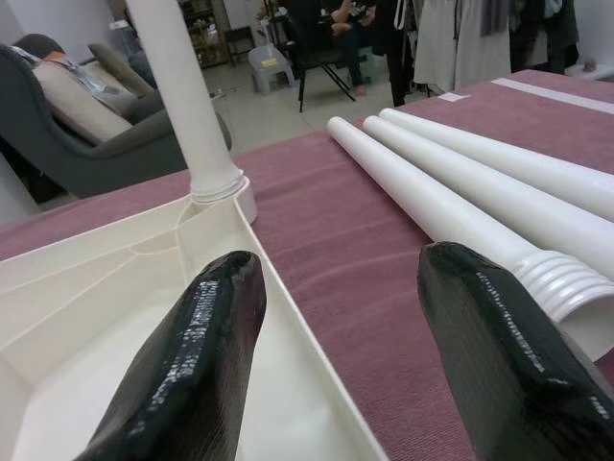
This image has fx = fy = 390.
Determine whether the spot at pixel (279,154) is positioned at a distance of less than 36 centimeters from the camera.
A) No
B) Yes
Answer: A
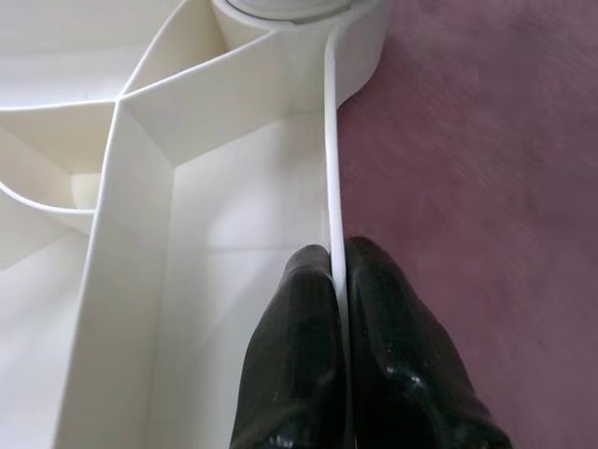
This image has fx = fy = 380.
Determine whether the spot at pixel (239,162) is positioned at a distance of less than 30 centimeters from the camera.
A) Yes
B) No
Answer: A
